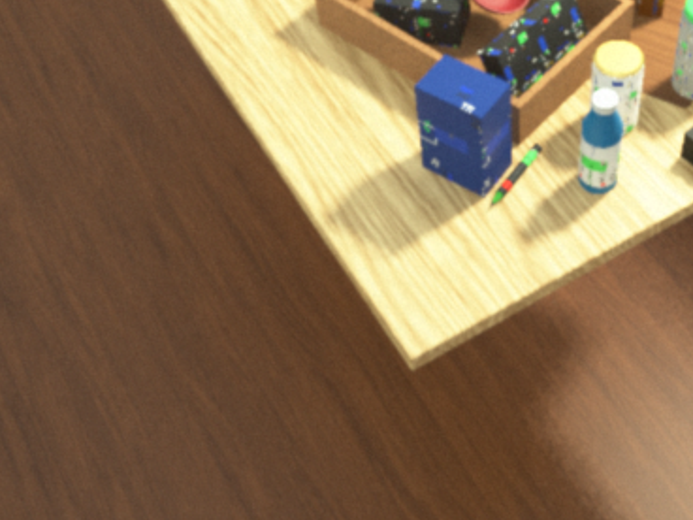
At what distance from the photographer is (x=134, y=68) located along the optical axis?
2.640 metres

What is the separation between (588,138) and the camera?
133.1 cm

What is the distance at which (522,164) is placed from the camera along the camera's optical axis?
143.3 centimetres

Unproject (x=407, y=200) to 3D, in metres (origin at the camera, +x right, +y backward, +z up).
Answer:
(0.080, -1.439, 0.078)

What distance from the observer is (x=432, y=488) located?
1955 mm

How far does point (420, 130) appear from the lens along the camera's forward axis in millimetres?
1405

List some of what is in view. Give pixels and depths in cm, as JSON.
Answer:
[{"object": "can", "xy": [620, 76], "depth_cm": 136.1}, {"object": "bottle", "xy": [601, 144], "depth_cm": 132.6}, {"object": "box", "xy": [424, 6], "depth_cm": 153.8}]

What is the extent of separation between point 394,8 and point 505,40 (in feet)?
0.609

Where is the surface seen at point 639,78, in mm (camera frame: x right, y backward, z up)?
(374, -1376, 233)

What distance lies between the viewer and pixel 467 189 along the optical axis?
1.435m

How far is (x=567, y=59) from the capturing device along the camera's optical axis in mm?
1447

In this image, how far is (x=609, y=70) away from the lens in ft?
4.476
